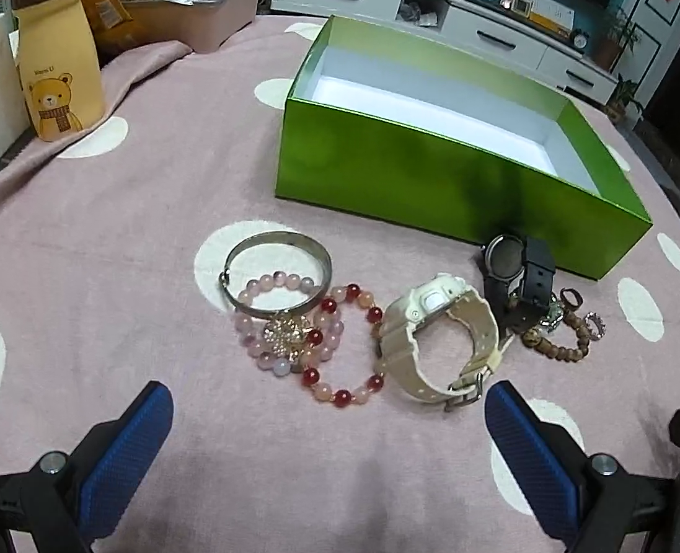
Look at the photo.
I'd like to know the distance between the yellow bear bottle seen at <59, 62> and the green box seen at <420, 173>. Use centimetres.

Estimated: 27.4 cm.

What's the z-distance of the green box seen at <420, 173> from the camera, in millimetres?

The depth is 216 mm.

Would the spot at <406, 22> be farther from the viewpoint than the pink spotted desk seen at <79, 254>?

yes

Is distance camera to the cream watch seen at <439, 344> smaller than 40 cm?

yes

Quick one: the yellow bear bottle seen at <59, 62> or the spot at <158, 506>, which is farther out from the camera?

the yellow bear bottle seen at <59, 62>

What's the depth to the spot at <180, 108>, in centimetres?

The spot at <180, 108> sits about 28.6 cm away.

